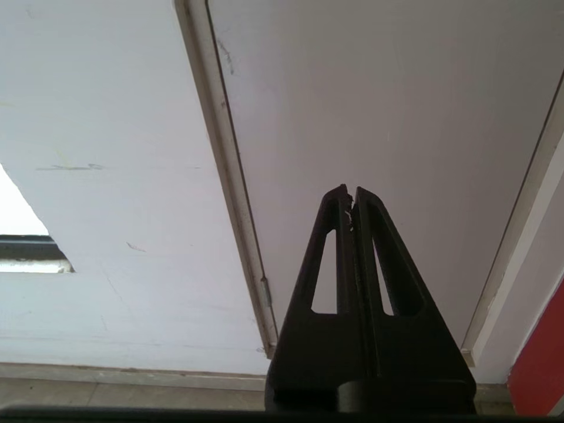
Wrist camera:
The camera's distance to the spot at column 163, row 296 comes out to 94.7 cm.
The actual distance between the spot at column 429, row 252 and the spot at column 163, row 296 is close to 63.0 cm.
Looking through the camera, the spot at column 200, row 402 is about 117.3 cm away.
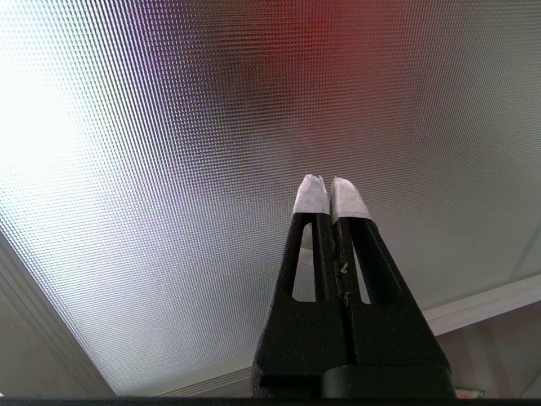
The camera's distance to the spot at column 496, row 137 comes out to 28.2 cm.
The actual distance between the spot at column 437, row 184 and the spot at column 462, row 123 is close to 5.3 cm.
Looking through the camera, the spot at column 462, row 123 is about 27.1 cm away.
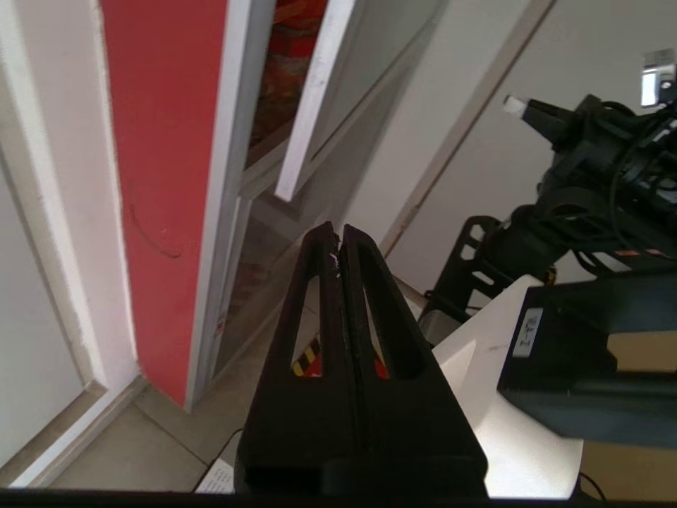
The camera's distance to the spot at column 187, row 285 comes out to 69.7 cm.
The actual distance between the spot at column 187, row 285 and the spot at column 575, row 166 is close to 53.9 cm.
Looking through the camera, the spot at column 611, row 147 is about 48.5 cm away.
